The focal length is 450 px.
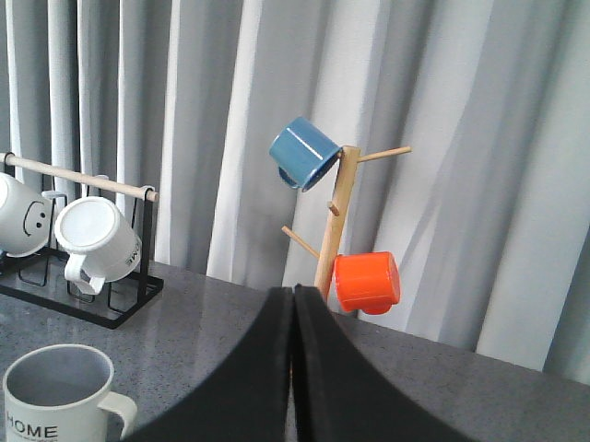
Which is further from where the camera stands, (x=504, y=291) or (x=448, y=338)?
(x=448, y=338)

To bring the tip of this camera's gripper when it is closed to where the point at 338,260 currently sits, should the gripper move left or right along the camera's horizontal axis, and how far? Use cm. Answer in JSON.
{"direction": "right", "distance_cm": 5.7}

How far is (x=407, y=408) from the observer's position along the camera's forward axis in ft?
0.202

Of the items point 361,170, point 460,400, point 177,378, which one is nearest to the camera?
point 177,378

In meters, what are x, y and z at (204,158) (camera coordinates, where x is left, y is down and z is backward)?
(0.148, -0.087, -0.764)

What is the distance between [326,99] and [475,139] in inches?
8.39

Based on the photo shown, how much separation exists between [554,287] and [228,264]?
0.490 m

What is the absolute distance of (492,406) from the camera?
0.584 metres

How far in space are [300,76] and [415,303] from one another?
386 millimetres

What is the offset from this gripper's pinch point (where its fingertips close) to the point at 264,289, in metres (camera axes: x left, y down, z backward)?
(0.052, 0.108, -0.683)

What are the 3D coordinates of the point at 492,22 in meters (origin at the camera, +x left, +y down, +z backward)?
(-0.249, -0.233, -0.567)

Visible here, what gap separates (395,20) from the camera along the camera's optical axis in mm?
614

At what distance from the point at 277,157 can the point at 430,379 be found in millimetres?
362

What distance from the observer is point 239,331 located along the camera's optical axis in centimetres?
64.8

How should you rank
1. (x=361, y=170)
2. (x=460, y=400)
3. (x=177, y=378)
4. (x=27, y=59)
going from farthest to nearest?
(x=27, y=59)
(x=361, y=170)
(x=460, y=400)
(x=177, y=378)

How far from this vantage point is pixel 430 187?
633 millimetres

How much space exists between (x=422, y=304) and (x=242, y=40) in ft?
1.555

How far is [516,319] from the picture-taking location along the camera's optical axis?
662 mm

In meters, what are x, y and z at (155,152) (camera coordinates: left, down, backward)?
(0.232, -0.099, -0.775)

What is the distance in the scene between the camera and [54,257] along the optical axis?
74.8 cm

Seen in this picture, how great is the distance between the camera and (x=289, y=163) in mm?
548

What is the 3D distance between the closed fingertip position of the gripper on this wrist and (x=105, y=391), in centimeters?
32.3

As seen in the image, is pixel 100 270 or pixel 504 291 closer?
pixel 100 270

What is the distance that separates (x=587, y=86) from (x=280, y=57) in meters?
0.403

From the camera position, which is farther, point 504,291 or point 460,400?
point 504,291

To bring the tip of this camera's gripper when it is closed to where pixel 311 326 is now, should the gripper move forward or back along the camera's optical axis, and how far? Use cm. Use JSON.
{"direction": "back", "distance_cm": 2.7}

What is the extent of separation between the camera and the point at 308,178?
537 millimetres
